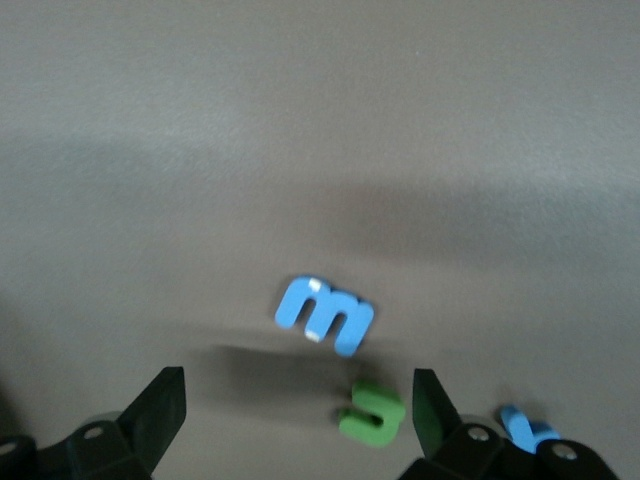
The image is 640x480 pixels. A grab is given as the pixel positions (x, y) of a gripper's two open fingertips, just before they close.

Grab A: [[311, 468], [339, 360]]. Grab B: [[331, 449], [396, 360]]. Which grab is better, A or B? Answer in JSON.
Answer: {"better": "B", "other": "slips"}

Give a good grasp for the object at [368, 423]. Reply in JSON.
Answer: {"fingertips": [[321, 393], [420, 427]]}

